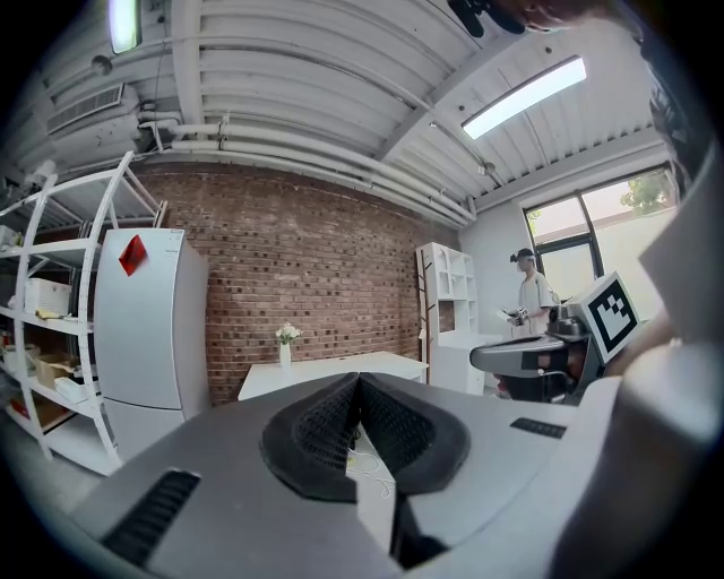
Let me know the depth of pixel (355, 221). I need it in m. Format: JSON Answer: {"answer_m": 1.775}
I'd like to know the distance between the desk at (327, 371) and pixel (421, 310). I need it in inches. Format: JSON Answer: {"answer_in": 55.4}
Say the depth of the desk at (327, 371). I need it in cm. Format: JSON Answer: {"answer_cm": 110.2}
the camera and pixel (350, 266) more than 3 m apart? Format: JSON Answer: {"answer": false}
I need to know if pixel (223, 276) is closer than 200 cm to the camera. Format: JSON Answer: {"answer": true}
